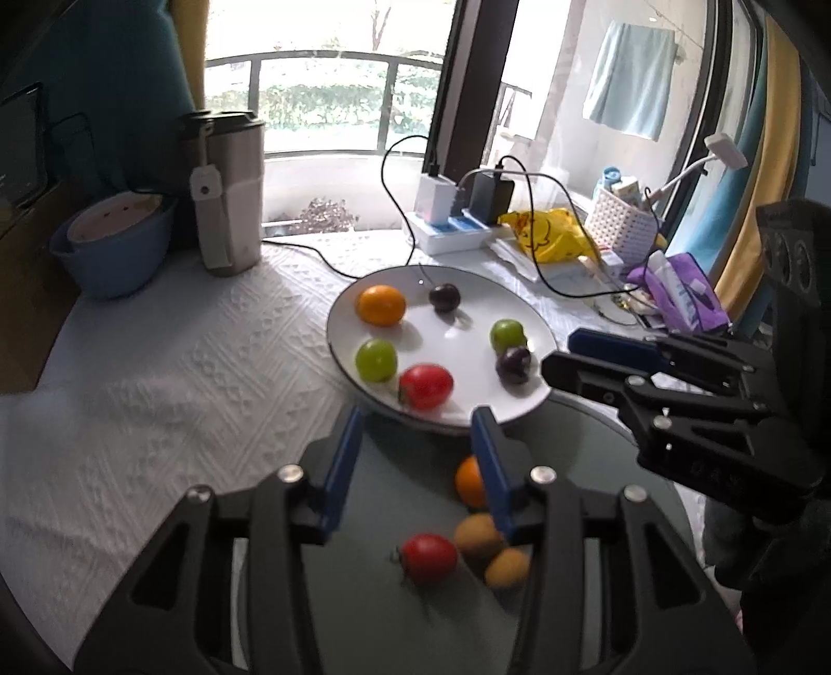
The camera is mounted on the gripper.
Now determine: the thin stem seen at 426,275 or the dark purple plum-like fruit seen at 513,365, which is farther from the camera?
thin stem
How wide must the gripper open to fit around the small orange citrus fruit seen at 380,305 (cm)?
4.1
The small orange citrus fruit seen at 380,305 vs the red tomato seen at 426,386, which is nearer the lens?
red tomato
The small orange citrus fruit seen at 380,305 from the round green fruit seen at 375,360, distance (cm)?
5.8
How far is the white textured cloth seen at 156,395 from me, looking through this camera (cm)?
17.3
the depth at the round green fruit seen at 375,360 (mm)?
203
